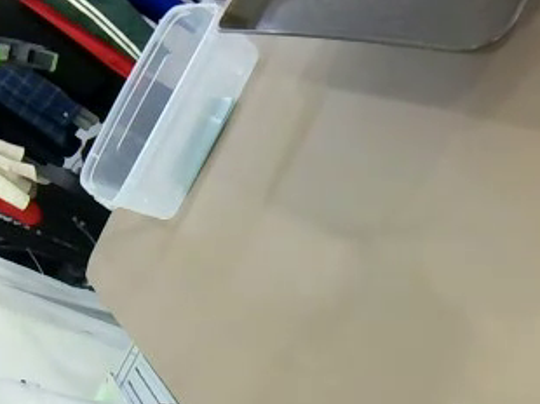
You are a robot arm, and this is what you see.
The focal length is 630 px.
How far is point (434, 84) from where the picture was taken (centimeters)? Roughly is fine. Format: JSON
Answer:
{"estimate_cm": 63}
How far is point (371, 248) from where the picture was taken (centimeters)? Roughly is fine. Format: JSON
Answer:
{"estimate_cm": 60}
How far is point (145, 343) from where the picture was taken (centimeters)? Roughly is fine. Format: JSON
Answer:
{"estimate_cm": 83}
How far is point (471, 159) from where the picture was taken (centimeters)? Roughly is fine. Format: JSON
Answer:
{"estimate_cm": 55}
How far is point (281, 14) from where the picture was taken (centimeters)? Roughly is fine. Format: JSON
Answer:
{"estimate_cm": 65}
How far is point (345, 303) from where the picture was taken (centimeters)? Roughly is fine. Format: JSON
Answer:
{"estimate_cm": 59}
